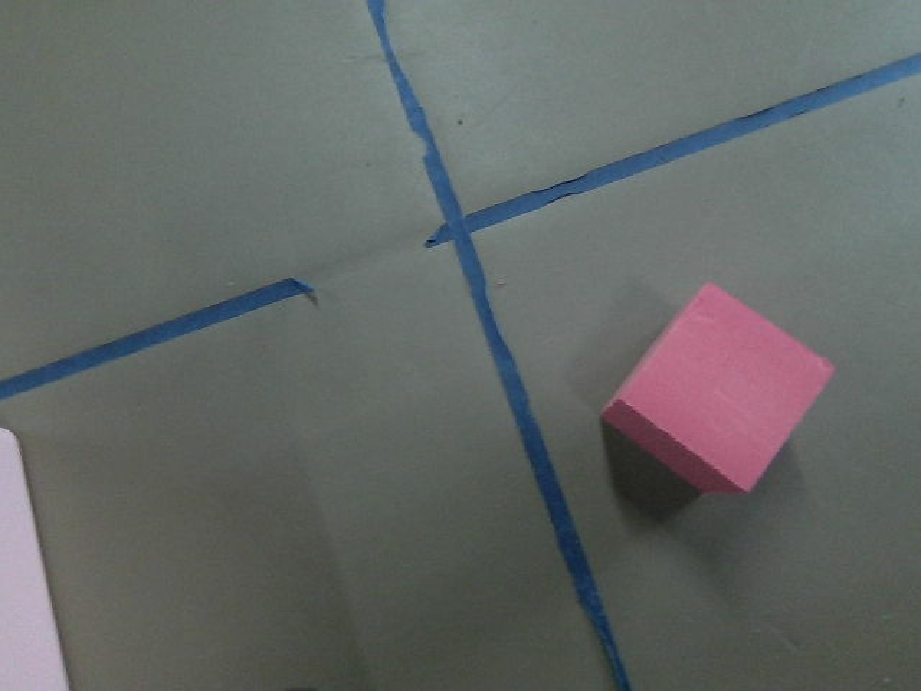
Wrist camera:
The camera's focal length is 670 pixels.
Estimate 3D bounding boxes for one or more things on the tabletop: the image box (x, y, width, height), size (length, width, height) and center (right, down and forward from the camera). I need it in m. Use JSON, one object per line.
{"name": "pink cube", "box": [603, 284, 230, 208], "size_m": [0.067, 0.062, 0.059], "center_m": [0.106, 0.023, 0.294]}

